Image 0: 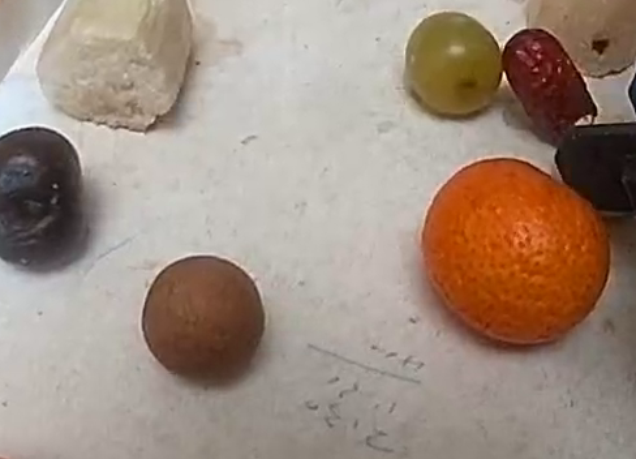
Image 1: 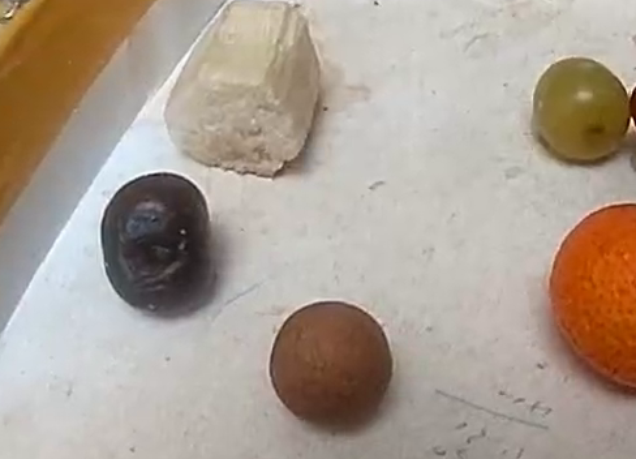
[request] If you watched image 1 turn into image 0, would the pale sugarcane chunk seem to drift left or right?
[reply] left
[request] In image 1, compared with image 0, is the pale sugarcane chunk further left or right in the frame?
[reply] right
